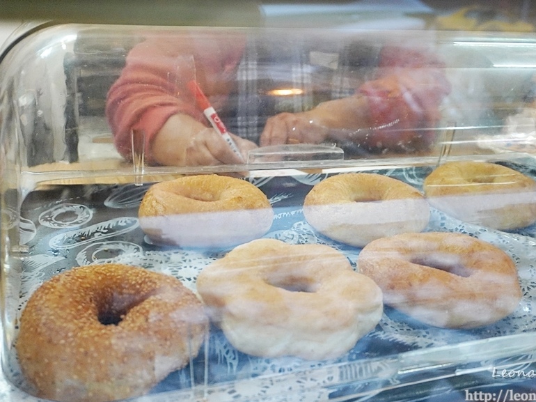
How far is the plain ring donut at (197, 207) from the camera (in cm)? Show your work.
Edge pixels: (138, 211), (273, 212)
Actual size ≈ 9.4 cm
Apparent size = √((273 − 138)² + (212 − 211)²) = 135 px
Focal length ≈ 590 px
Distance from the camera = focal length × actual size / apparent size = 590 × 9.4 / 135 = 41.1 cm
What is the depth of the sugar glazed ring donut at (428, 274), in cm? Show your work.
Edge pixels: (358, 271), (517, 271)
Actual size ≈ 9.8 cm
Apparent size = 517 − 358 = 159 px
Distance from the camera = focal length × actual size / apparent size = 590 × 9.8 / 159 = 36.4 cm
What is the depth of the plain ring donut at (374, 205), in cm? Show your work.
Edge pixels: (303, 210), (430, 210)
Actual size ≈ 9.3 cm
Apparent size = 430 − 303 = 127 px
Distance from the camera = focal length × actual size / apparent size = 590 × 9.3 / 127 = 43.2 cm
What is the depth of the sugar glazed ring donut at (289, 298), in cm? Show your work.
Edge pixels: (197, 291), (382, 302)
Actual size ≈ 10.2 cm
Apparent size = √((382 − 197)² + (302 − 291)²) = 185 px
Distance from the camera = focal length × actual size / apparent size = 590 × 10.2 / 185 = 32.5 cm
